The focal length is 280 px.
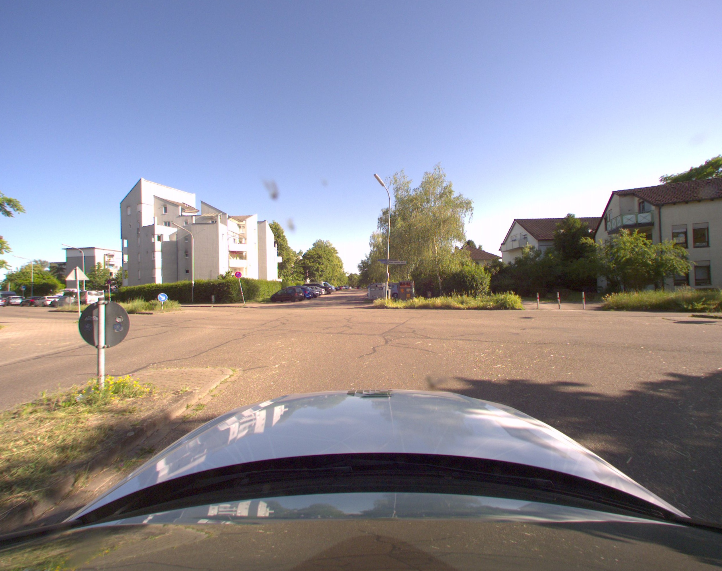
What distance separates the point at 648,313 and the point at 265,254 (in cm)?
6019

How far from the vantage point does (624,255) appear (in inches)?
742

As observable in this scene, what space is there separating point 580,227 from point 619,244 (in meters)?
14.4

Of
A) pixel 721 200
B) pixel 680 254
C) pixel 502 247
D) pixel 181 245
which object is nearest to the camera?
pixel 680 254

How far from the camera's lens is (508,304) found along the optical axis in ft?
54.2

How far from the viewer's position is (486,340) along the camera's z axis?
7.23 m

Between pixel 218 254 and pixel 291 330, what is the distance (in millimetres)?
40427

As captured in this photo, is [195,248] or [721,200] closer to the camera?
[721,200]

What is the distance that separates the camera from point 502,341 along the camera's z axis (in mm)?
7083

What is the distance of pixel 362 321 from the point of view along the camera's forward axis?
1190 cm

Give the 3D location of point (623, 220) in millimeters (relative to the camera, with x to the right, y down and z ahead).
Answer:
(21293, -5206, 22108)

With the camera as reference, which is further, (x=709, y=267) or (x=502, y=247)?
(x=502, y=247)

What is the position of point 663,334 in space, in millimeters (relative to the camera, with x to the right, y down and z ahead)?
(8124, 1307, 7331)

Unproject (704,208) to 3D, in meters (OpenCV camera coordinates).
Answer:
(25.34, -5.60, 20.03)

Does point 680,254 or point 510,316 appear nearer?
point 510,316

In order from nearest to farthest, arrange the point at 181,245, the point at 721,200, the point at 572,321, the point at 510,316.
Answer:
the point at 572,321 → the point at 510,316 → the point at 721,200 → the point at 181,245

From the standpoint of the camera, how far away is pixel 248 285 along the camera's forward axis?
33.1m

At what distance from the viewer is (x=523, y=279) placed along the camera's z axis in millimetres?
29125

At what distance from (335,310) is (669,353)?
15328mm

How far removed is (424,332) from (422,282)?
18145mm

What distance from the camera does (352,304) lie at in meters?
23.4

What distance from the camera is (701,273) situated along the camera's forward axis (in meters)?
20.4

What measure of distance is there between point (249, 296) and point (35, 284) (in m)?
56.5
